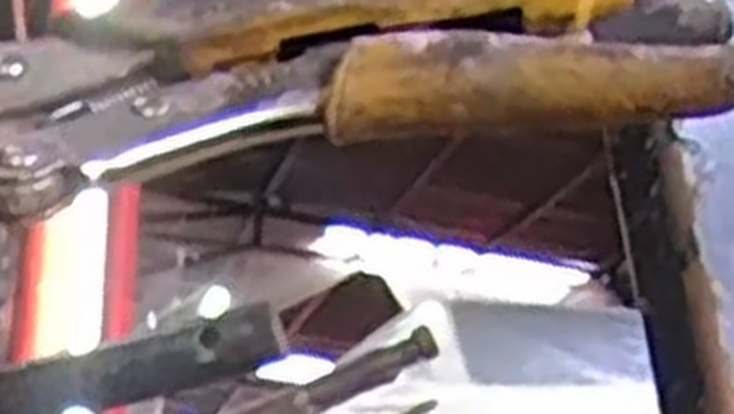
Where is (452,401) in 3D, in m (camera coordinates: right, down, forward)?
(0.156, 0.357, 2.583)

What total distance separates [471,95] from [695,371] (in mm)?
454

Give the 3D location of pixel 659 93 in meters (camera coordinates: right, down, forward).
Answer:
(0.059, -0.023, 0.287)

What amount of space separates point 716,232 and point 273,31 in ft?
1.64

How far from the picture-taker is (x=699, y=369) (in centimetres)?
70.5

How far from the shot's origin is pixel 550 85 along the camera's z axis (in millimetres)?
285

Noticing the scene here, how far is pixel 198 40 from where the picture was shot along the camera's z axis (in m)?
0.29

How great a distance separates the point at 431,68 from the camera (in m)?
0.28

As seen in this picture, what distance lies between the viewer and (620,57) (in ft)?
0.94

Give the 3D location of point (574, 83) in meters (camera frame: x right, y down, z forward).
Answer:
(0.042, -0.025, 0.285)

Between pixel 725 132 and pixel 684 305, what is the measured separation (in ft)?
0.32

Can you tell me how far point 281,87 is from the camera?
285 millimetres

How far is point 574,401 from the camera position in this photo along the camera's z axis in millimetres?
2098

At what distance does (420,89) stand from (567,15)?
48 mm

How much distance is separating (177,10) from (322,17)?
0.03 metres

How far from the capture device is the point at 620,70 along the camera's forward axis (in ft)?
0.93

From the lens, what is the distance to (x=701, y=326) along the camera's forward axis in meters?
0.72

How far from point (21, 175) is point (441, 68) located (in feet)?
0.28
